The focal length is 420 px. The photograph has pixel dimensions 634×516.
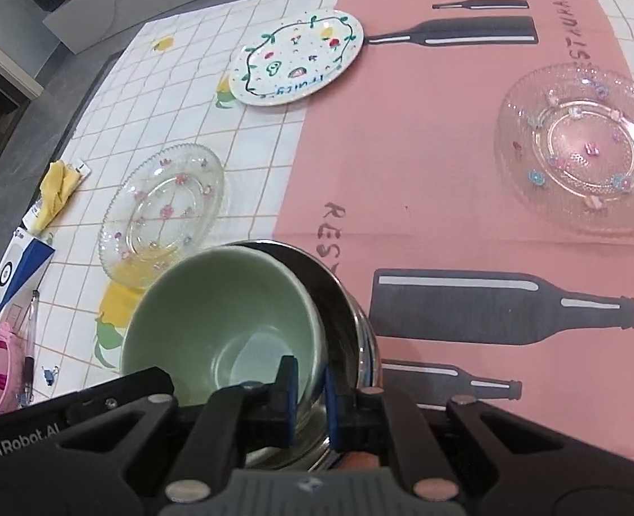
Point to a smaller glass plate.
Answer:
(594, 148)

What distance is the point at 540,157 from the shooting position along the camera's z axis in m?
0.263

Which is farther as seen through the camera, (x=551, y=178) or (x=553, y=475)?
(x=551, y=178)

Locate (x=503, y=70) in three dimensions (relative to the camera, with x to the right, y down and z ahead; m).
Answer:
(0.155, -0.157, 0.303)

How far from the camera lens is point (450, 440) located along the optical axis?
80 millimetres

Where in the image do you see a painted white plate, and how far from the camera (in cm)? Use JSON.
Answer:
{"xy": [298, 58], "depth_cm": 39.0}

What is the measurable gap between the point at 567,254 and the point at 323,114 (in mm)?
228

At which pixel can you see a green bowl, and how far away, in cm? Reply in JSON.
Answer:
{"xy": [224, 323], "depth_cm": 18.7}

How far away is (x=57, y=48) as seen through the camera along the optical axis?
72.97 inches

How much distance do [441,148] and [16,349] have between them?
0.462 meters

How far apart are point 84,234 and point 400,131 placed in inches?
13.59

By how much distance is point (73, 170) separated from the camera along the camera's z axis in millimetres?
478

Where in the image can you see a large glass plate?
(165, 210)

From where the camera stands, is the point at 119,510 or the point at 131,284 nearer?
the point at 119,510

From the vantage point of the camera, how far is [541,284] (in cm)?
23.1

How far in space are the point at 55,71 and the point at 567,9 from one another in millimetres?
2461

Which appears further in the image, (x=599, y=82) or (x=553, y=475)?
(x=599, y=82)

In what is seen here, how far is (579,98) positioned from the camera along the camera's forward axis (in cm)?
26.7

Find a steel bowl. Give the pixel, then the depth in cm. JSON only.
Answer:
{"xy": [348, 318], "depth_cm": 15.8}

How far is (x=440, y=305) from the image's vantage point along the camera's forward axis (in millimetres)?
250

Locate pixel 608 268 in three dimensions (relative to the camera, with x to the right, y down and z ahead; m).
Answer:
(0.181, 0.005, 0.217)

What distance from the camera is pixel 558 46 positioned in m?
0.293
